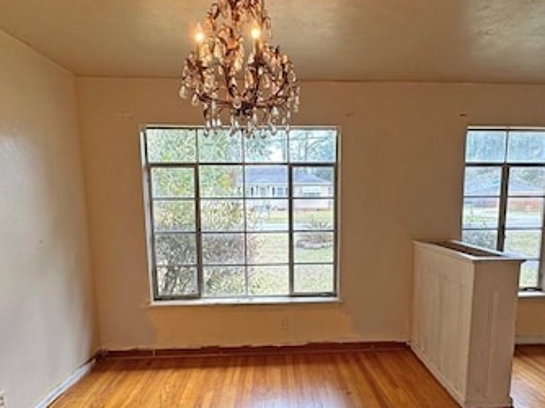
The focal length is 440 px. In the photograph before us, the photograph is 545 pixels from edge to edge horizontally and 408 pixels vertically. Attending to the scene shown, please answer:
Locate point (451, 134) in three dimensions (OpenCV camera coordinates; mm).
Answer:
(1640, -606, 4009)

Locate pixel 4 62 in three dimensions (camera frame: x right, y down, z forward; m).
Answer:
(-1.61, -0.82, 2.94)

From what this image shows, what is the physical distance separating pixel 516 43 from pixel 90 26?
263cm

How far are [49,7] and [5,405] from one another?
7.39 feet

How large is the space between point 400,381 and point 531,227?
81.5 inches

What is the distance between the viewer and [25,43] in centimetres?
315

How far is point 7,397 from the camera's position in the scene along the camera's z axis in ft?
8.63

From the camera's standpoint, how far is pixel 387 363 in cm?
366

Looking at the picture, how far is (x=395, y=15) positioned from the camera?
251cm

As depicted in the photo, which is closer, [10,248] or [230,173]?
[10,248]

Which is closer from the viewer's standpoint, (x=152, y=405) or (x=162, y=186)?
(x=152, y=405)

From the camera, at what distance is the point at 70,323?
3510mm

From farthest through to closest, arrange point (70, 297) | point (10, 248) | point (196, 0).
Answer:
point (70, 297)
point (10, 248)
point (196, 0)

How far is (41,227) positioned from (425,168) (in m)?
3.16

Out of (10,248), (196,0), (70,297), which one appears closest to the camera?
(196,0)

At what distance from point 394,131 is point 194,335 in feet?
8.55

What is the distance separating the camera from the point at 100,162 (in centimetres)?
395

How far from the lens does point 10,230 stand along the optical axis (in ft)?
9.36

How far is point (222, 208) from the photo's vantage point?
4.06m

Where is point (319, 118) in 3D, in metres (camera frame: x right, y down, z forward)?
(0.43, -0.72, 3.99)

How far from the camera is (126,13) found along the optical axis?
2576 millimetres

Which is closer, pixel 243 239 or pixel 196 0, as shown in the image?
pixel 196 0

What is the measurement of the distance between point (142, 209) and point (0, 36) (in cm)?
156
